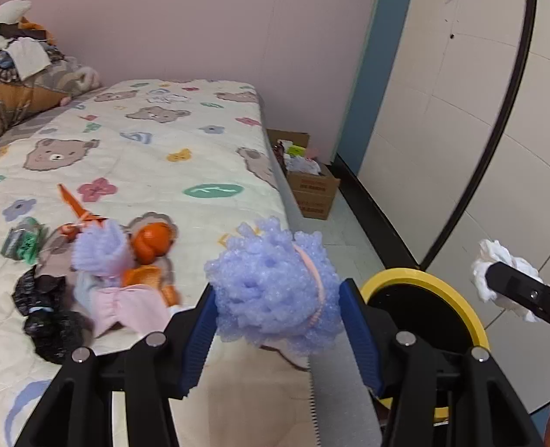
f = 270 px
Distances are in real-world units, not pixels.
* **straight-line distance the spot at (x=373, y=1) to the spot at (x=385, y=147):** 1.031 m
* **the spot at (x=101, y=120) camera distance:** 0.728 m
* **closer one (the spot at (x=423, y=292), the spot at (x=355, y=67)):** The spot at (x=423, y=292)
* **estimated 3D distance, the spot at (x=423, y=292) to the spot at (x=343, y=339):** 0.228 m
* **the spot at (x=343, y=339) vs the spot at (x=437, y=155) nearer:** The spot at (x=343, y=339)
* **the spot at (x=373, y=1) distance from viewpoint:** 1.165 m
